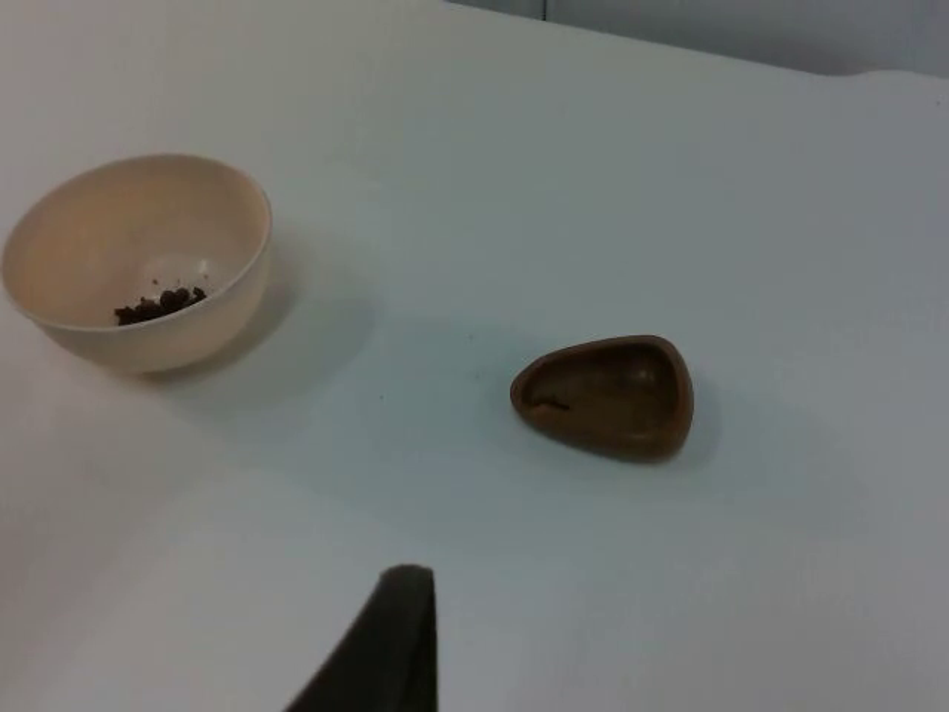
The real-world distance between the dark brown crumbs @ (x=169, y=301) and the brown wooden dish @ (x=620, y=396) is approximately 10.9 in.
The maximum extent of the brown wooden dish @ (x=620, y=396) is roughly 3.7 in.
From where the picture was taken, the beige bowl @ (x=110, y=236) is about 21.6 in away.
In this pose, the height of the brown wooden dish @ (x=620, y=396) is 1.0 in.
